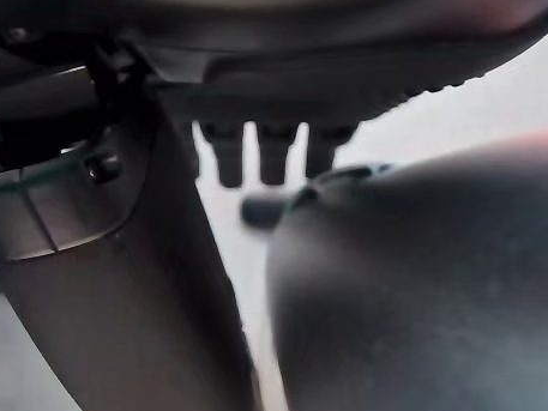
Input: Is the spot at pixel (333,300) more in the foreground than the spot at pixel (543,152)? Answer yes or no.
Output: Yes
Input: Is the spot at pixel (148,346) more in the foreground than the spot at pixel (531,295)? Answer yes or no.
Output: Yes
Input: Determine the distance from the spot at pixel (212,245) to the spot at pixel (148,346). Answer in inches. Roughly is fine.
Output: 1
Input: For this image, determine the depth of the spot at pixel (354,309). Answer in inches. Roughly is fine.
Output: 3
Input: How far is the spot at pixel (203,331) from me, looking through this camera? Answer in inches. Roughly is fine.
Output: 3
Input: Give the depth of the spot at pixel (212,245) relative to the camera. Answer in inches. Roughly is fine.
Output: 3
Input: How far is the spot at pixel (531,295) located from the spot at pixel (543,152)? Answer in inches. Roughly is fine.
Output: 2
